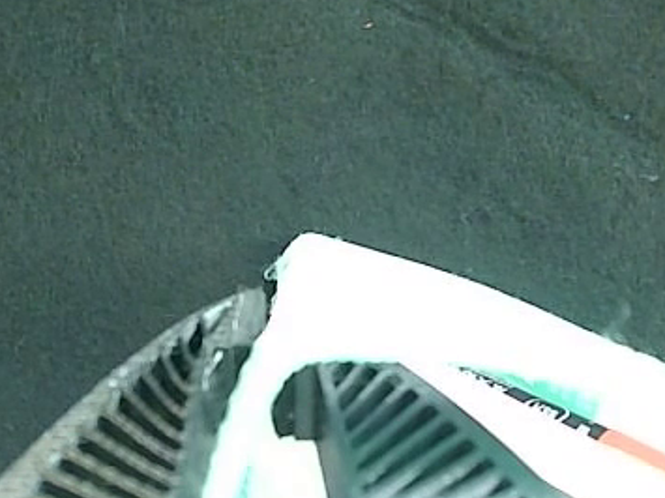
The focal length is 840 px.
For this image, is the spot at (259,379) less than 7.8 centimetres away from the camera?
no
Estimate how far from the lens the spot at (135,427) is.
approx. 10.5 centimetres
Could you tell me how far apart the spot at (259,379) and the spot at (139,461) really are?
approx. 2.6 centimetres
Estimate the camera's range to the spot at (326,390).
approx. 11.4 centimetres
